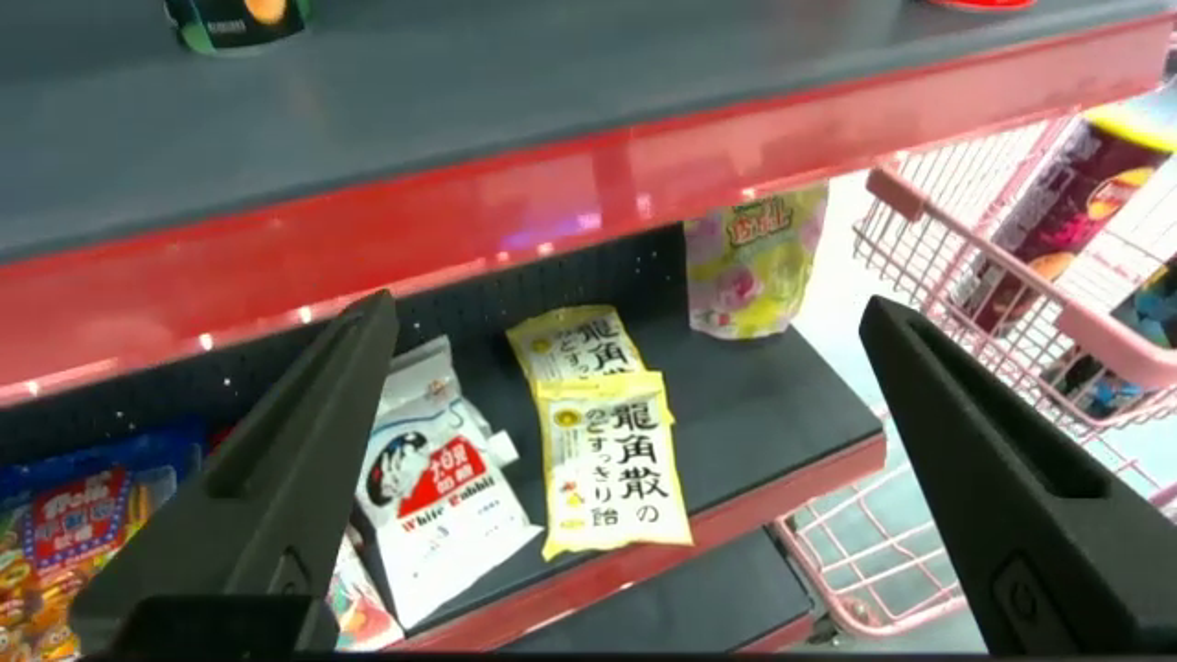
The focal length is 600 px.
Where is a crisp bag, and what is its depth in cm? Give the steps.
Location: (611, 475)
Opposite edges: (545, 470), (673, 457)
Size in pixels = √((673 - 545)² + (470 - 457)²) = 129 px
Real size ≈ 12.4 cm
Distance = focal length × real size / size in pixels = 600 × 12.4 / 129 = 57.7 cm
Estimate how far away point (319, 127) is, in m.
0.232
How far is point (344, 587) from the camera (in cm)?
50.1
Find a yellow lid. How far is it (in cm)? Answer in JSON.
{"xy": [1130, 125], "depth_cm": 46.9}
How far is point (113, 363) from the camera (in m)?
0.199
